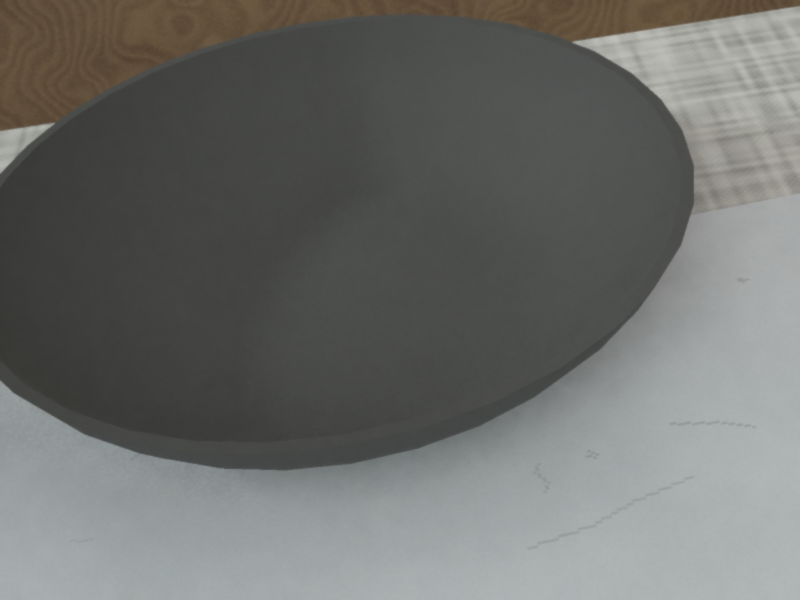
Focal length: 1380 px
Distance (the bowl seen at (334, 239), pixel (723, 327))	10 cm
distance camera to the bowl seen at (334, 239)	36 cm
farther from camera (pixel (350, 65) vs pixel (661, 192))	Pixel (350, 65)
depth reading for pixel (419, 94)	39 cm
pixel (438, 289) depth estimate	34 cm
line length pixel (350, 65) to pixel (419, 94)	2 cm
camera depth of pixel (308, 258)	36 cm
